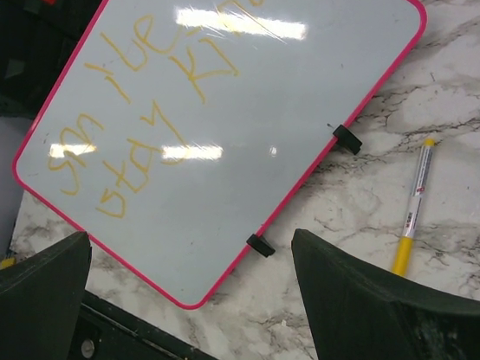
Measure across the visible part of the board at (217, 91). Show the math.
Real span ≈ 29.8 cm
Endpoints: (104, 0), (313, 168)
Apparent span = √((313 − 104)² + (168 − 0)²) = 268 px
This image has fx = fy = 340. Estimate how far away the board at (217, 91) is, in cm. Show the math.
Distance from the camera = focal length × real span / apparent span = 340 × 29.8 / 268 = 37.8 cm
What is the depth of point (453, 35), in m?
0.344
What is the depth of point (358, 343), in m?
0.085
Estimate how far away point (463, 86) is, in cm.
33.1
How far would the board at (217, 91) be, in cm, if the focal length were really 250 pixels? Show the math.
Distance from the camera = focal length × real span / apparent span = 250 × 29.8 / 268 = 27.8 cm
